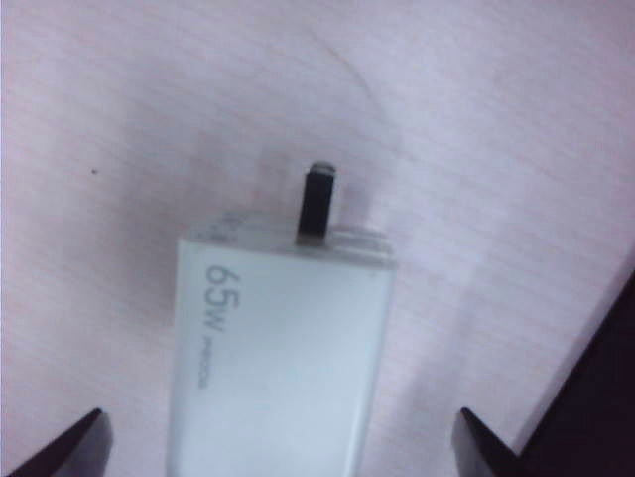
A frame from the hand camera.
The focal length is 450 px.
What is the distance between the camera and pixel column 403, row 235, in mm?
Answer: 129 millimeters.
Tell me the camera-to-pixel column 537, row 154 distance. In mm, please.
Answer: 120 millimeters.
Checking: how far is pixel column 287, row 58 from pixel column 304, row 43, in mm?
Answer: 6 millimeters.
